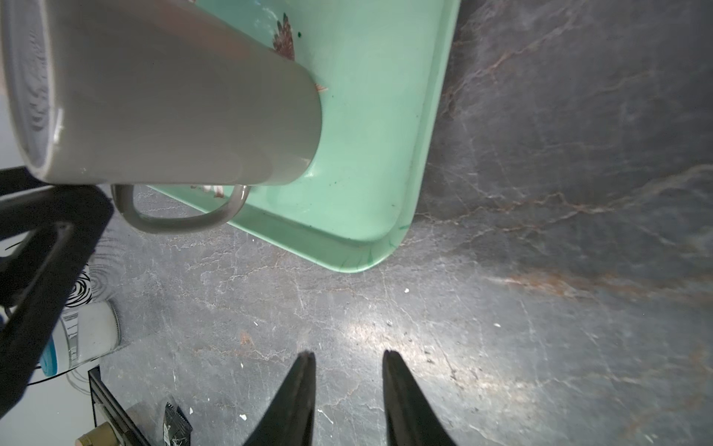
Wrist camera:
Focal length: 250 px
Q1. fingertips to the green tray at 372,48, forward component along the approach axis only? Answer in cm. Just the number.
A1. 10.0

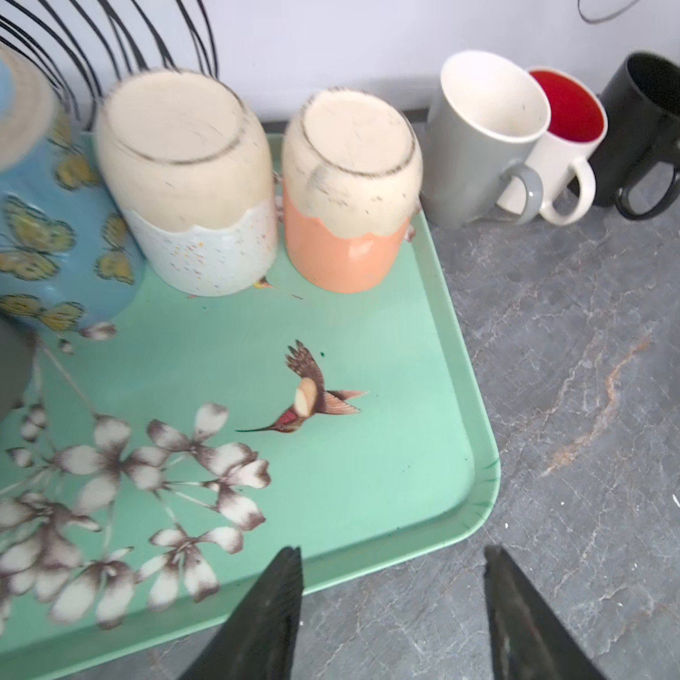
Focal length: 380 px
Q2. fingertips to the curved handle at 581,166, forward component along the approach axis only? Answer in cm. Just the number.
A2. 26.9

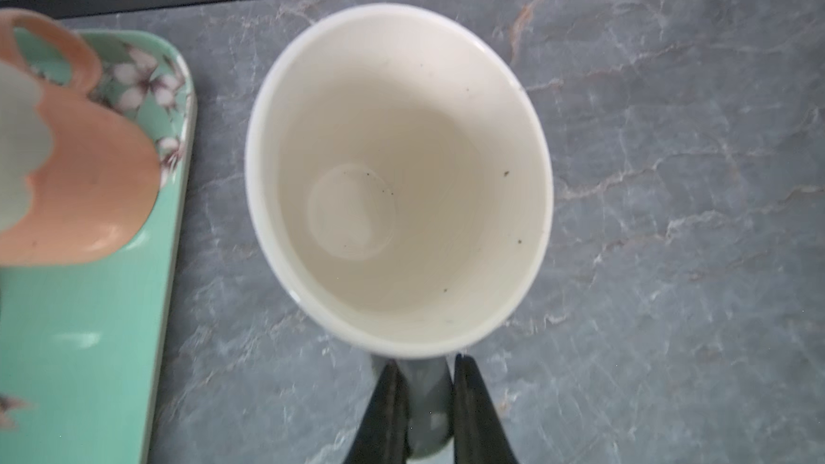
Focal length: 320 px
Q3. fingertips to the mug at 73,161, forward component along the approach axis only? Answer in cm. Just the number.
A3. 7.3

